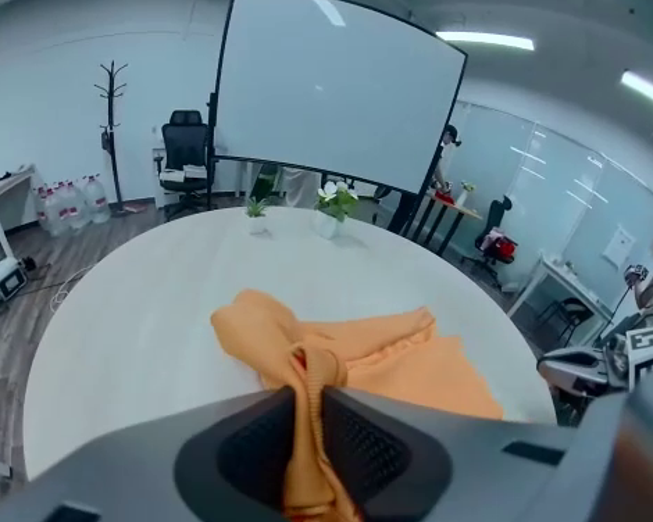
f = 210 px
[request] Depth of the large projection screen at (336, 93) from the viewer?
[reply] 88.9 cm
[request] how far between the large projection screen at (336, 93) and the point at (128, 372)
[reply] 122.5 cm
[request] Could you check if the point at (231, 292) is closer to the camera than 20 cm?
[reply] no
[request] What's the distance from my viewpoint to the point at (182, 115)?
[reply] 172.0 cm
[request] Which one is closer to the lens, the point at (304, 222) or the point at (261, 274), in this image?
[reply] the point at (261, 274)
[request] Report the depth value at the point at (350, 99).
[reply] 91.1 cm
[request] What's the range from the camera to the point at (481, 275)?
[reply] 272.8 cm
[request] Find the depth of the point at (128, 372).
[reply] 15.9 cm
